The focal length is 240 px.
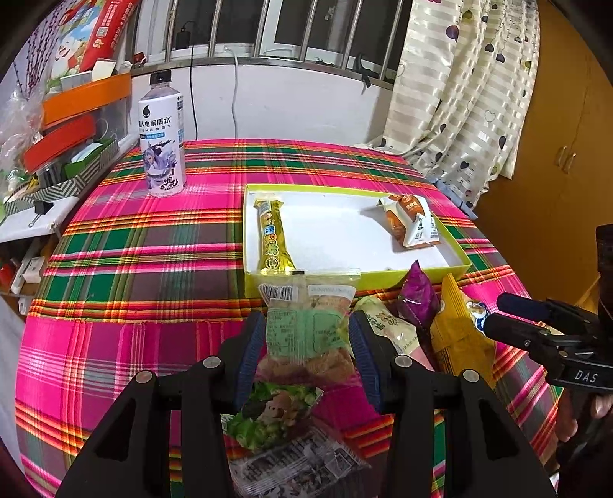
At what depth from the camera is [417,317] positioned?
18.8cm

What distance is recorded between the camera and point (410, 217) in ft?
0.89

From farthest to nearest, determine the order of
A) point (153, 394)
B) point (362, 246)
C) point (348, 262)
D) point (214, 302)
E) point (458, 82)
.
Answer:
point (458, 82) → point (362, 246) → point (348, 262) → point (214, 302) → point (153, 394)

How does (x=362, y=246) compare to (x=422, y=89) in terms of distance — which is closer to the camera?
(x=362, y=246)

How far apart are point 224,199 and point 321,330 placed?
248 mm

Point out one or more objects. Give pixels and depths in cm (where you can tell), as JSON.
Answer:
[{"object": "plaid tablecloth", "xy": [153, 245], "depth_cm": 23.1}, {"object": "bottle", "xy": [163, 141], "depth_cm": 23.9}, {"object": "barred window", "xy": [290, 27]}, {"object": "clear snack packet", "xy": [306, 326]}]

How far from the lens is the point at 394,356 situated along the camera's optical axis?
8.1 centimetres

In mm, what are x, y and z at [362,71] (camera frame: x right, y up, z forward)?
(197, 635, 602)

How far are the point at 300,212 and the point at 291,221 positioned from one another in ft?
0.09

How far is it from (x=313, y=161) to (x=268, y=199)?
0.711 feet

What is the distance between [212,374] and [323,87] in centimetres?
79.7

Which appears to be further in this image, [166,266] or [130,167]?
[130,167]

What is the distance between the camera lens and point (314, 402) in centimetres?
13.2

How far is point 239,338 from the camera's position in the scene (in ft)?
0.30

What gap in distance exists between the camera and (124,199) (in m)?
0.28

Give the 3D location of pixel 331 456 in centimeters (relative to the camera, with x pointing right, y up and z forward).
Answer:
(1.6, -12.1, 10.5)

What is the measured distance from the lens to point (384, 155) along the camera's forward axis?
1.995 ft

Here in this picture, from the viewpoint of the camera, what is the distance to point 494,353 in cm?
12.7
